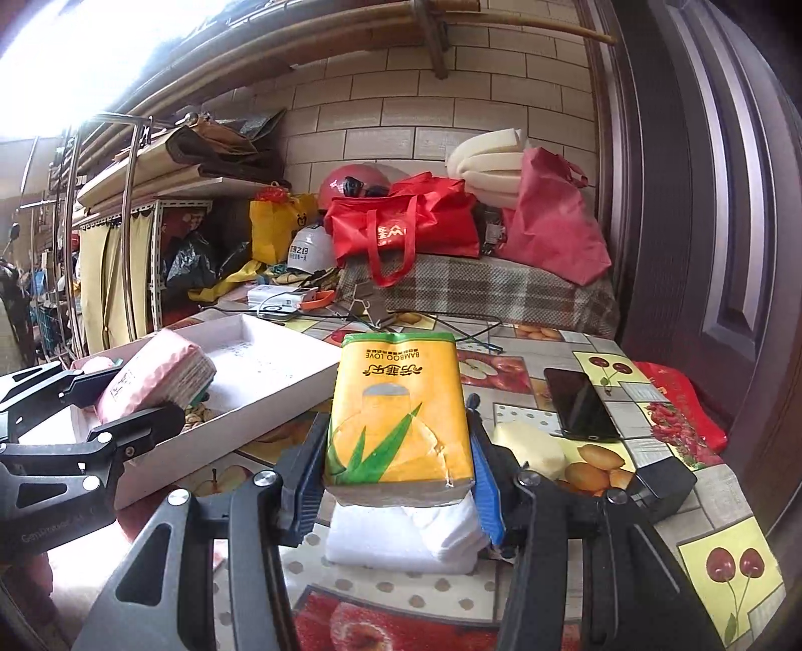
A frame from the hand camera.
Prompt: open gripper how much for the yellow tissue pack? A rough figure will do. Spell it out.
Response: Five centimetres.

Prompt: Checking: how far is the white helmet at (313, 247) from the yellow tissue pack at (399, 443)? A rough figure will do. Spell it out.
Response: Ninety-one centimetres.

